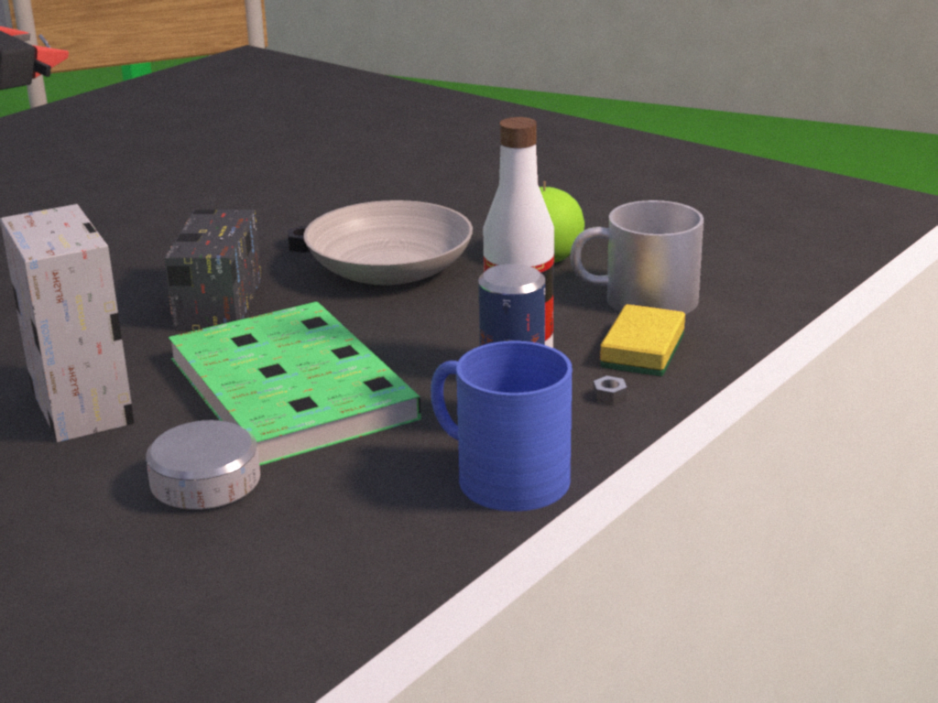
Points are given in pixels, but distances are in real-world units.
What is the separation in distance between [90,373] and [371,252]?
0.420 m

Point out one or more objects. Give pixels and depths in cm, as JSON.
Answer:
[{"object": "bowl", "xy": [388, 241], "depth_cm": 150.5}, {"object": "box", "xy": [68, 320], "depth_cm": 111.9}]

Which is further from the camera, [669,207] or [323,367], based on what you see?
[669,207]

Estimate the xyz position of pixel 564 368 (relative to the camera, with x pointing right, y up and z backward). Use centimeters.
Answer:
(7.2, -1.3, -106.0)

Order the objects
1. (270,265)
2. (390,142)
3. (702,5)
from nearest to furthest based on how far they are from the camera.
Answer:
(270,265), (390,142), (702,5)

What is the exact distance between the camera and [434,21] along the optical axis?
14.219ft

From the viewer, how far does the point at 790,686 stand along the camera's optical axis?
83.3 centimetres

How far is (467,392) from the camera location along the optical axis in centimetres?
102.8

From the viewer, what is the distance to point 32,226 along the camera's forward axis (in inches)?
45.17

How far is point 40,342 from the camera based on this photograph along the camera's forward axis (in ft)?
3.660

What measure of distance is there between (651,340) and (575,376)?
0.250 ft

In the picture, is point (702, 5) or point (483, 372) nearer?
point (483, 372)

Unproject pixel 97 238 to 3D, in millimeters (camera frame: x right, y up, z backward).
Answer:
(-297, 91, -1122)

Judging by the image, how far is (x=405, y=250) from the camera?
149.3 cm

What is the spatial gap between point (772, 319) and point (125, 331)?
24.35 inches

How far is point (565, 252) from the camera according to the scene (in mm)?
1436

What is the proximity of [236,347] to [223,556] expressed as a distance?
290 millimetres

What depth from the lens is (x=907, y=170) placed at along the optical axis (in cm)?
360.9
